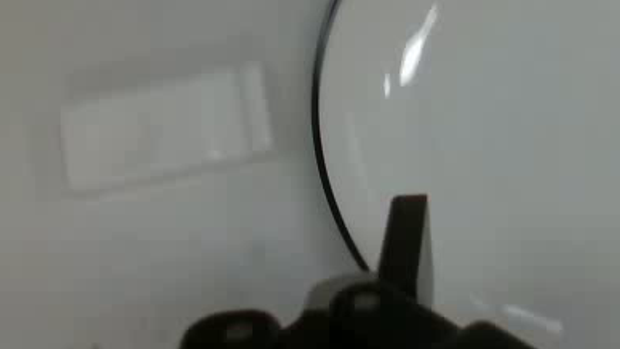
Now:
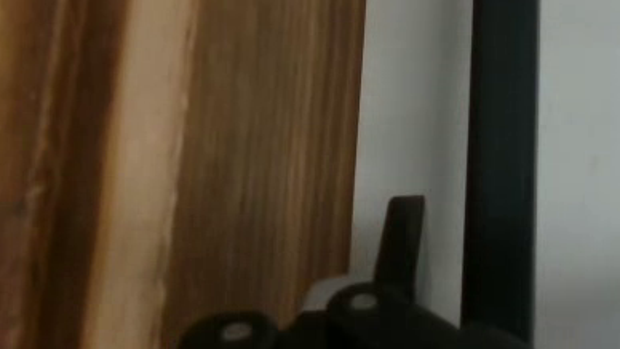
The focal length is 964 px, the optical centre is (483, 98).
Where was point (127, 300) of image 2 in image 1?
out of view
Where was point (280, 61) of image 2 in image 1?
out of view
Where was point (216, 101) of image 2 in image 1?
out of view
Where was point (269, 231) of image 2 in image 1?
out of view
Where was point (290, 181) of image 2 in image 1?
out of view
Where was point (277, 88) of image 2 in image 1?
out of view
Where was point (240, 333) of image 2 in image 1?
on the gripper
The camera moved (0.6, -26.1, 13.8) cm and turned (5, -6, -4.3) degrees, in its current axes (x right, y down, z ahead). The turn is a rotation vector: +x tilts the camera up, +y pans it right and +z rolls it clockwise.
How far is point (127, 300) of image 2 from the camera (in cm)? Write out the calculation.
Match in image 1: out of view, so can't triangulate
Depth ~ 15.8 cm
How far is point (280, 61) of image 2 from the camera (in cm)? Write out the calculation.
Match in image 1: out of view, so can't triangulate
Depth ~ 21.5 cm
